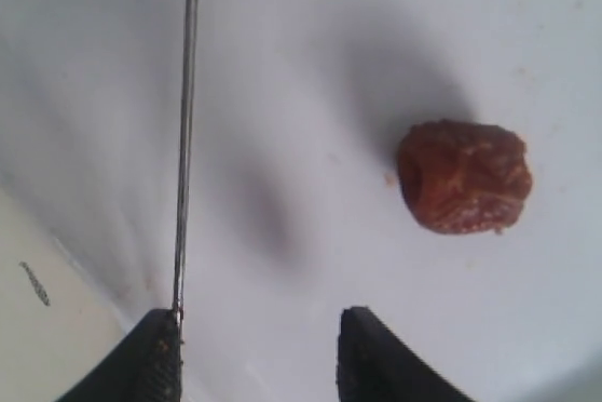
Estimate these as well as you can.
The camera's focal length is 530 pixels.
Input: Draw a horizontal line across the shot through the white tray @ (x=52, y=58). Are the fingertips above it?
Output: No.
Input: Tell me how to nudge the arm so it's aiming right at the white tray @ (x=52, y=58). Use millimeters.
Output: Left 50 mm and up 60 mm.
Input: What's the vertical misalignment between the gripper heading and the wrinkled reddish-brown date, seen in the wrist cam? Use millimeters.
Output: Up 41 mm.
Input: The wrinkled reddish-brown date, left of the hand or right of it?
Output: Right.
